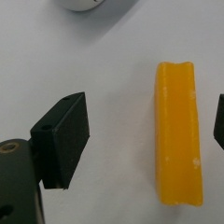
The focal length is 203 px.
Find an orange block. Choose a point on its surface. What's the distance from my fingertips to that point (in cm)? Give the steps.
Where the fingertips would meet: pixel (156, 115), depth ≈ 11.2 cm
Orange block: pixel (178, 135), depth ≈ 14.9 cm
Ahead = object depth - fingertip depth = 14.9 - 11.2 = 3.7 cm
Right of the fingertips ≈ 2.0 cm
Down from the fingertips ≈ 1.5 cm
Distance = sqrt(ahead^2 + right^2 + down^2) = sqrt(3.7^2 + 2.0^2 + 1.5^2) = 4.5 cm
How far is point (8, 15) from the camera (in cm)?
25.5
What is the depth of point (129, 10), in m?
0.253
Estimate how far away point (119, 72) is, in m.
0.235
